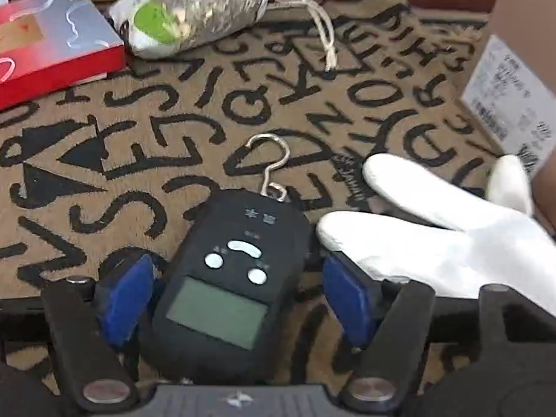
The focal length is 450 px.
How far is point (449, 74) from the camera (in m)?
0.31
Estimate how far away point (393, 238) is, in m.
0.18
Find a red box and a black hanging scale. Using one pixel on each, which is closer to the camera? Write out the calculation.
Red box: pixel (9, 55), depth ≈ 23.9 cm
Black hanging scale: pixel (227, 279), depth ≈ 15.9 cm
Comparison: 15.9 < 23.9
Closer to the camera: black hanging scale
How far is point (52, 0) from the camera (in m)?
0.29
